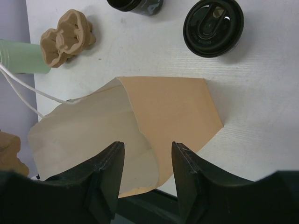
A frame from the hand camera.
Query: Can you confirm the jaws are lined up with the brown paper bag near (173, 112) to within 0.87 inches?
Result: No
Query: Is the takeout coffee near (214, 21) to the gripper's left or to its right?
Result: Right
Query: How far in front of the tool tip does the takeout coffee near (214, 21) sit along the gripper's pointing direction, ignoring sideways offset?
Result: 189 millimeters
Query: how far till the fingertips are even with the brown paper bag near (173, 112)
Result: 57 millimeters
